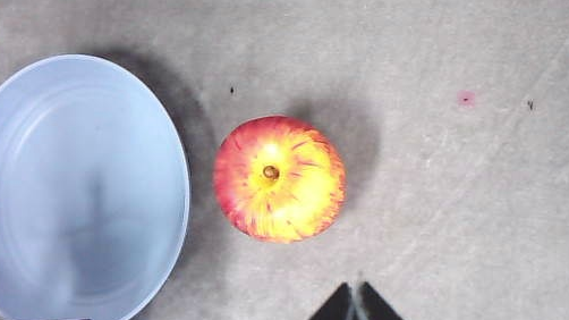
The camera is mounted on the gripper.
Measured along the approach axis, the fingertips are short of the apple by 15.3 centimeters.
I need to move sideways to line up with the apple, and the move is 4.2 centimeters left.
From the lens, the plate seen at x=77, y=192 is about 39.6 centimeters away.
The off-center distance of the plate from the gripper centerline is 21.4 centimeters left.
